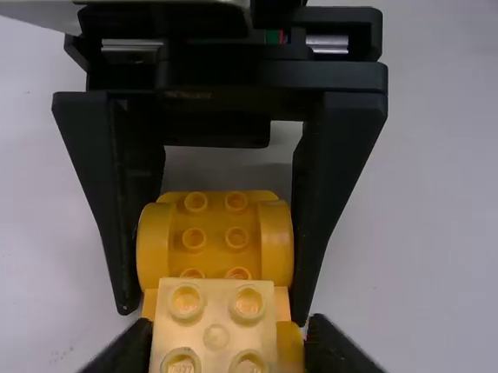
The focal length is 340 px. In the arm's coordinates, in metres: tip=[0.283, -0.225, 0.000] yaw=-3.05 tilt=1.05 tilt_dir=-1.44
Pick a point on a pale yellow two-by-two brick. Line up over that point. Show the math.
Pale yellow two-by-two brick: at (217, 337)
Going straight down, the gripper lands at: (230, 335)
Error right in the image ≈ -0.002 m
Error up in the image ≈ -0.002 m
Image right, in the arm's axes = (cos(yaw), sin(yaw)) = (cos(-3.05), sin(-3.05)) = (-0.996, -0.091)
Image up, in the arm's axes = (-sin(yaw), cos(yaw)) = (0.091, -0.996)
Move = error right × image right + error up × image up = -0.002 × (-0.996, -0.091) + (-0.002) × (0.091, -0.996) = (0.002, 0.002) m
Goal = tip + move = (0.283, -0.225) + (0.002, 0.002) = (0.285, -0.223) m
Distance to move = √(0.002² + 0.002²) = 0.003 m
Already lined up (within 0.02 m)? 0.003 < 0.02, so yes
